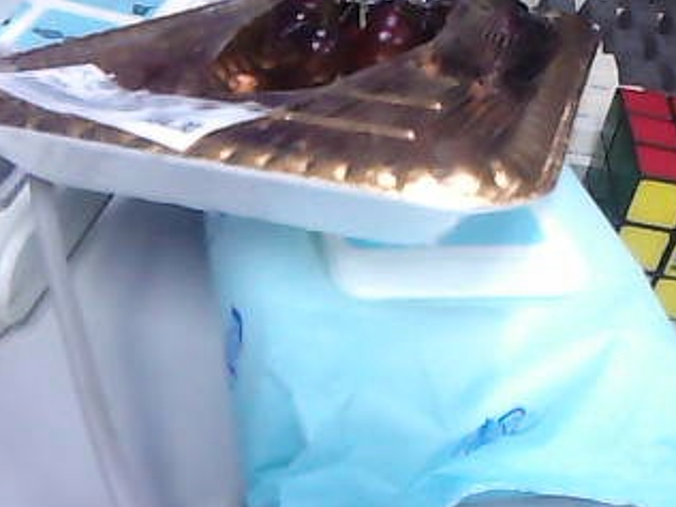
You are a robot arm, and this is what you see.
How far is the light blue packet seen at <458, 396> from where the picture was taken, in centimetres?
23.1
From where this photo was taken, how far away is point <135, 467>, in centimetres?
26.6
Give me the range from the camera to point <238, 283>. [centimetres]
25.4
